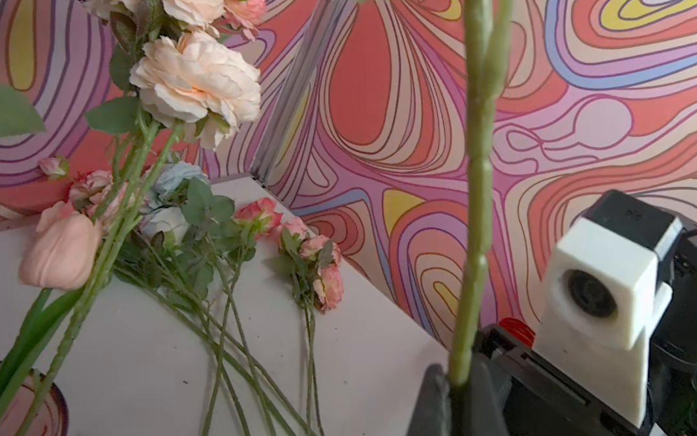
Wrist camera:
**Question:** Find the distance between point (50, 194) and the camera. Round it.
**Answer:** roughly 77 centimetres

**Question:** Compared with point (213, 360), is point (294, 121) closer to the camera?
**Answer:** no

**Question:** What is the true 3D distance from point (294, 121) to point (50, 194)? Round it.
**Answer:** roughly 43 centimetres

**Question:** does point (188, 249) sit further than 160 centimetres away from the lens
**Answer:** no

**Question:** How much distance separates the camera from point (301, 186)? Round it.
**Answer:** roughly 105 centimetres

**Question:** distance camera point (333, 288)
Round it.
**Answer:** roughly 78 centimetres

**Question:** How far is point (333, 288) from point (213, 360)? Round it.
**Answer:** roughly 20 centimetres

